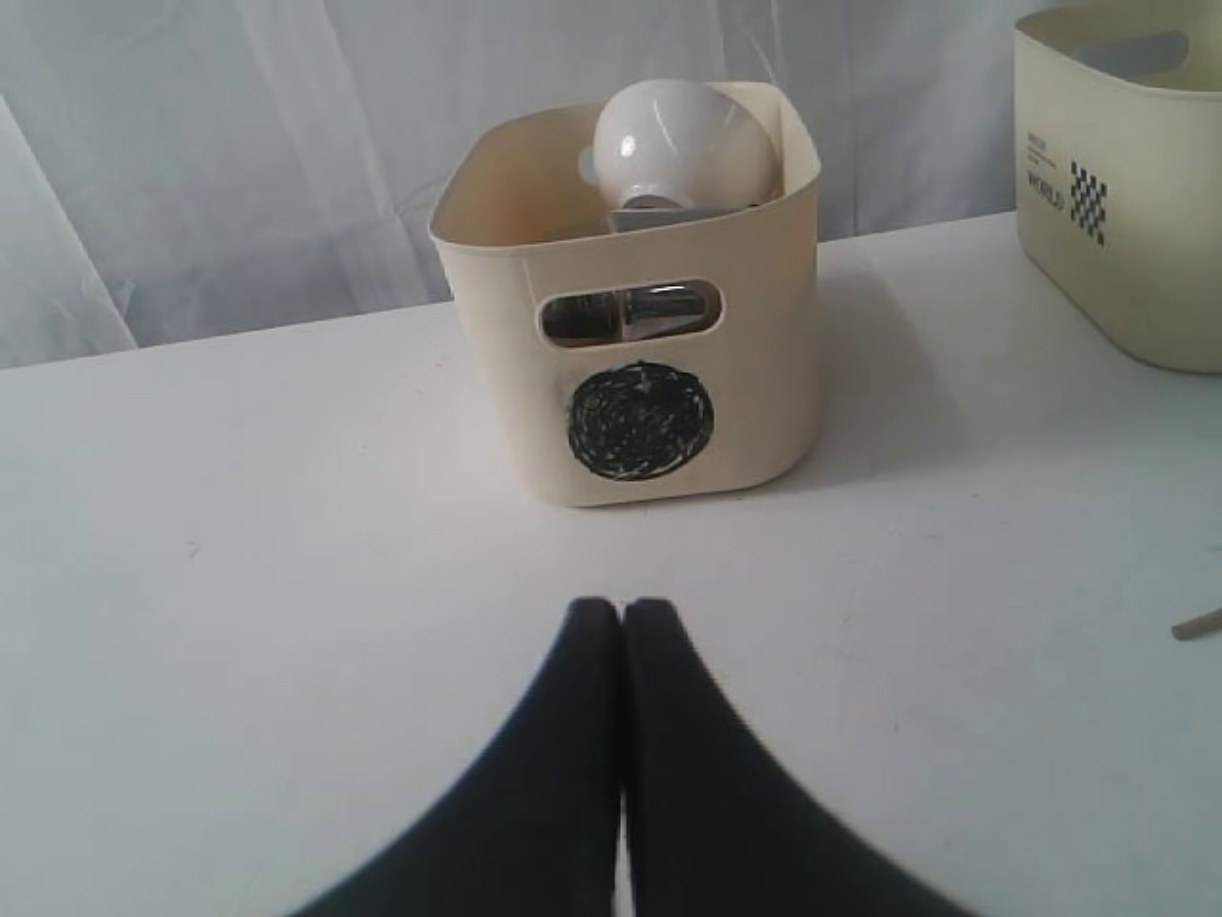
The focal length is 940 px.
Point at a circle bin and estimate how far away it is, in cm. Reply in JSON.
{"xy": [711, 409], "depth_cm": 42.0}
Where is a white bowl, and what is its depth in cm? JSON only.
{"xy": [676, 144], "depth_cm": 50.8}
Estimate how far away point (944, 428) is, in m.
0.475
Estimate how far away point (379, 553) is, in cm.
46.0
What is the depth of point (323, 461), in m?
0.550
